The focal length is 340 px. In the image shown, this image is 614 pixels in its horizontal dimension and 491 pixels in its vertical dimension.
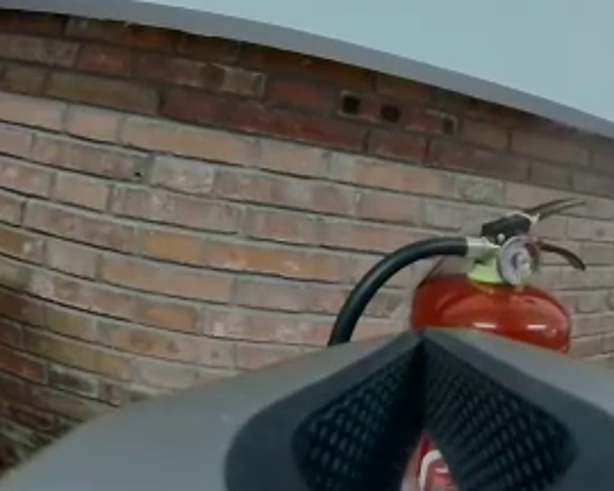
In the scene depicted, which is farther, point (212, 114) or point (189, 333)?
point (189, 333)

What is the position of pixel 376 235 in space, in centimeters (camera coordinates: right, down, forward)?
(12.3, -1.6, 62.1)

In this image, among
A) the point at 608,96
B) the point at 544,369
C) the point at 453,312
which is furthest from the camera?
the point at 608,96

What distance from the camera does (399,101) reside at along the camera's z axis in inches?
22.84

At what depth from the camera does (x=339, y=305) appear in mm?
639

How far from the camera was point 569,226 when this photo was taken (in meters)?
0.63

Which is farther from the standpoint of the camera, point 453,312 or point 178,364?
point 178,364

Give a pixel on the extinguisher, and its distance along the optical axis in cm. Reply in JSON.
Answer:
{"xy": [490, 308], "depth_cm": 21.6}

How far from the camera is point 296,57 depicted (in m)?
0.56

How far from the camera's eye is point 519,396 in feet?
0.22

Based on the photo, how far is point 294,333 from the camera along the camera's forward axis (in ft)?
2.12

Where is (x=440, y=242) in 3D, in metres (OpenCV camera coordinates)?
(0.094, 0.000, 0.235)

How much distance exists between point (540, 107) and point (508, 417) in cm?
62.7

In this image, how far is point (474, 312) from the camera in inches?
8.59

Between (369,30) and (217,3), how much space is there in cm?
22.0

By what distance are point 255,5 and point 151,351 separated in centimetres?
59.6

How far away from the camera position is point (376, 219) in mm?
616

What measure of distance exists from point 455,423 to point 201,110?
0.61 m
